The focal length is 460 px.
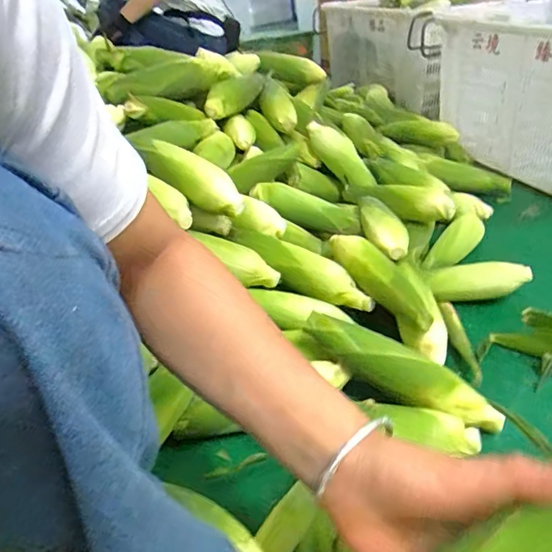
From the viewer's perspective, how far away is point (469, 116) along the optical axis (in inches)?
51.87

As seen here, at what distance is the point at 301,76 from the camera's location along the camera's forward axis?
1211mm

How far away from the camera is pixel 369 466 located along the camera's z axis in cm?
24.9

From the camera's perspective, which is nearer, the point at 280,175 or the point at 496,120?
the point at 280,175

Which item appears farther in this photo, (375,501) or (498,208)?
(498,208)

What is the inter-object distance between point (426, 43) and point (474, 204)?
0.666 meters

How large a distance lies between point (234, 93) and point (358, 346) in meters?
0.629

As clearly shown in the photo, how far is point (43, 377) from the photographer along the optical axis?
0.515 ft

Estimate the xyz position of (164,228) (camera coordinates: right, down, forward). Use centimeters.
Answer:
(-8.1, -3.5, 34.0)

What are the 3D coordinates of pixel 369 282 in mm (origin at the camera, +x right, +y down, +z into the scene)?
(144, 11, 698)

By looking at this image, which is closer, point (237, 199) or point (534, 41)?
point (237, 199)

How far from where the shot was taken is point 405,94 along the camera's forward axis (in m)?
1.538

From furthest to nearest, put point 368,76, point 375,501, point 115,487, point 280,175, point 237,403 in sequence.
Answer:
1. point 368,76
2. point 280,175
3. point 237,403
4. point 375,501
5. point 115,487

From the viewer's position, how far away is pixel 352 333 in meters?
0.604

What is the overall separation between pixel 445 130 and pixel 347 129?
0.268m

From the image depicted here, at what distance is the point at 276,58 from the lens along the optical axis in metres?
1.203

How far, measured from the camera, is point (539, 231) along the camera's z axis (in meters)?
1.016

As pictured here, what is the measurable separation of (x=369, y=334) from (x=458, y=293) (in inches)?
8.79

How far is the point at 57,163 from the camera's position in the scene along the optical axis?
0.215 meters

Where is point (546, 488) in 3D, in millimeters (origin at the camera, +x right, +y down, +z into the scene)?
(124, 97, 204)

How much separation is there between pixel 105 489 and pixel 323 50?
2507 millimetres

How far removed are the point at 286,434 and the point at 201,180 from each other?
0.488 metres

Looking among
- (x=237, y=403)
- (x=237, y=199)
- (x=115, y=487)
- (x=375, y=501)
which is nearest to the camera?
(x=115, y=487)
